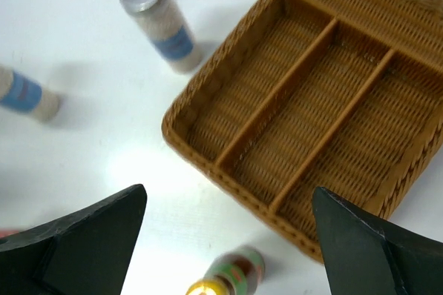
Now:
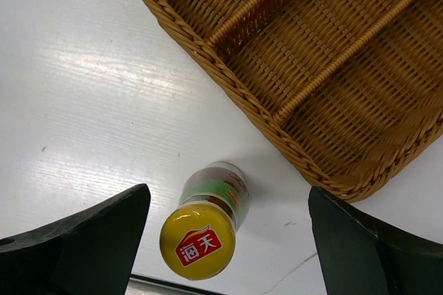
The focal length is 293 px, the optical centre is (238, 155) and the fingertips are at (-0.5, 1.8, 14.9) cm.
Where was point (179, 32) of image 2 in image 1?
[195, 162]
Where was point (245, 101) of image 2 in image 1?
[246, 201]
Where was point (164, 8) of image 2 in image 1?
[184, 148]
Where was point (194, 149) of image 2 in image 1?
[221, 241]
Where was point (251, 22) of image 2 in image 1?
[246, 141]
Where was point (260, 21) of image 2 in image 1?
[253, 139]
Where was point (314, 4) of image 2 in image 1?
[290, 118]
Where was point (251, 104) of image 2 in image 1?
[251, 203]
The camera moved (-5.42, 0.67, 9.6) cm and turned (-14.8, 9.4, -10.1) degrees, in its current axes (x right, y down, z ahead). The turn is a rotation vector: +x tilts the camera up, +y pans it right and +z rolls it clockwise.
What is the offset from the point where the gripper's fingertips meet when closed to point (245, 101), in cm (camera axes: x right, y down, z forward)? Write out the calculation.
In image 1: (246, 201)
Lens distortion: small
Corrected for the turn = (246, 201) rotated by (14.8, -9.4, 10.1) degrees = (196, 122)
Disparity in x = 196 − 245 = -49 px
Pixels from centre = 196 − 238 = -42 px
Depth = (focal length × move right − pixels from centre × move ahead) / disparity = (293 × (-5.42) − (-42) × 9.6) / (-49) = (-1588.06 − (-403.2)) / (-49) = -1184.86 / (-49) = 24.2 cm
Right of the camera = (x − centre x) × depth / focal length = (245 − 238) × 24.2 / 293 = 0.6 cm
Down from the camera = (y − centre y) × depth / focal length = (101 − 155) × 24.2 / 293 = -4.5 cm
Offset = (right, down, depth) − fingertips = (0.6, -4.5, 24.2) − (-0.5, 1.8, 14.9) = (1.1, -6.3, 9.3) cm
Is that point where the fingertips would close? no
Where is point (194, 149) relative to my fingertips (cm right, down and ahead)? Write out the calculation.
In image 1: (221, 241)
Lens distortion: small
Corrected for the turn = (221, 241) rotated by (14.8, -9.4, 10.1) degrees = (165, 156)
Disparity in x = 165 − 194 = -29 px
Pixels from centre = 165 − 238 = -73 px
Depth = (focal length × move right − pixels from centre × move ahead) / disparity = (293 × (-5.42) − (-73) × 9.6) / (-29) = (-1588.06 − (-700.8)) / (-29) = -887.26 / (-29) = 30.6 cm
Right of the camera = (x − centre x) × depth / focal length = (194 − 238) × 30.6 / 293 = -4.6 cm
Down from the camera = (y − centre y) × depth / focal length = (149 − 155) × 30.6 / 293 = -0.6 cm
Offset = (right, down, depth) − fingertips = (-4.6, -0.6, 30.6) − (-0.5, 1.8, 14.9) = (-4.1, -2.4, 15.7) cm
Is that point where the fingertips would close? no
